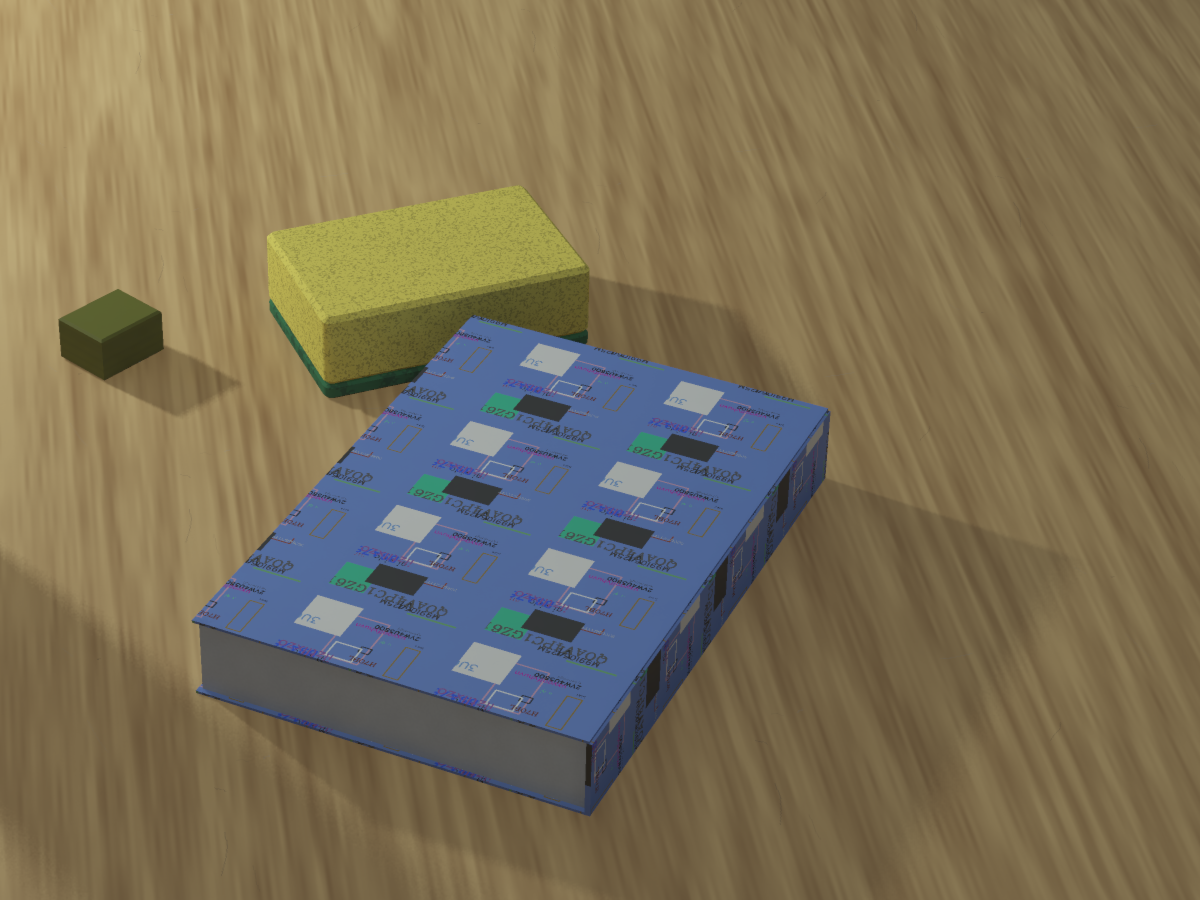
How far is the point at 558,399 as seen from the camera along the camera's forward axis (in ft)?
3.965

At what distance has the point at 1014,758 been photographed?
1.093 meters

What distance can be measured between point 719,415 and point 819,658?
113mm

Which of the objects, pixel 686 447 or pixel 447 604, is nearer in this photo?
pixel 447 604

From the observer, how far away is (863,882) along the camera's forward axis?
3.414 ft

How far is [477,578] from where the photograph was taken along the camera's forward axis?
111.7 centimetres

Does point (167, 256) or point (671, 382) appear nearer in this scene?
point (671, 382)

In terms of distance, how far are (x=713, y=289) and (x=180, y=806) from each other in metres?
0.373

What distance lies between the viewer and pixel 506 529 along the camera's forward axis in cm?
114.0

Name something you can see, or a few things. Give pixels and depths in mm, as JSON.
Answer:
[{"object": "block", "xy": [111, 334], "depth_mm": 1260}, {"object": "book", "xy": [517, 561], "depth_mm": 1125}]

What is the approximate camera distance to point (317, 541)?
1132 millimetres

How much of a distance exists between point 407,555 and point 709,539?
0.105 metres

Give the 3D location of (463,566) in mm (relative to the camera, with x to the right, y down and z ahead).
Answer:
(-47, 40, 1122)

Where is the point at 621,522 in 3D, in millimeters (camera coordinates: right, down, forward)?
(7, 25, 1146)

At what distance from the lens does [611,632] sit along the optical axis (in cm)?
109.4

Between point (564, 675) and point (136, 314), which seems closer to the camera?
point (564, 675)

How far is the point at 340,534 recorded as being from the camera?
1.136 m

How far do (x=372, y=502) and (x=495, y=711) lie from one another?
123 millimetres
